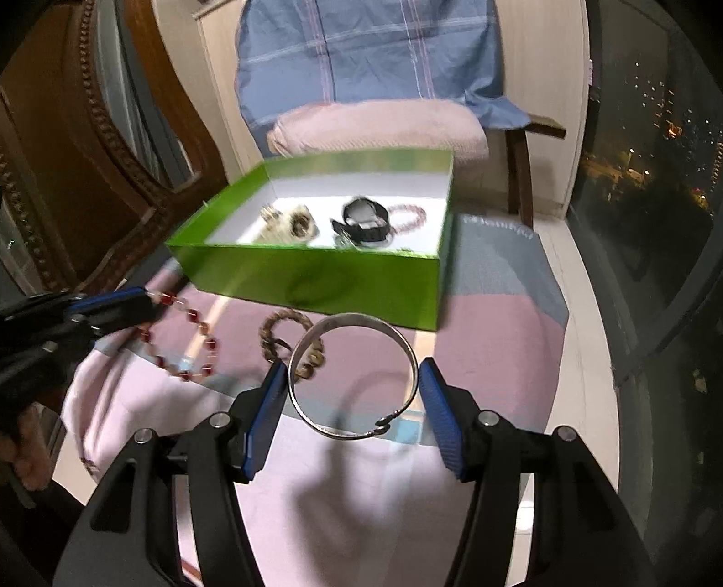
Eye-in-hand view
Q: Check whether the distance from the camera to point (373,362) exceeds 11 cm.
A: yes
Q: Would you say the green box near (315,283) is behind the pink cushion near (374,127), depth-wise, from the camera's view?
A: no
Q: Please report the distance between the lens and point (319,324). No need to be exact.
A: 14 cm
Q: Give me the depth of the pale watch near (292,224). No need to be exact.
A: 29 cm
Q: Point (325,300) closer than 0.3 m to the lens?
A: yes
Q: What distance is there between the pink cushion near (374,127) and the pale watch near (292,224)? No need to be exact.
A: 22 cm
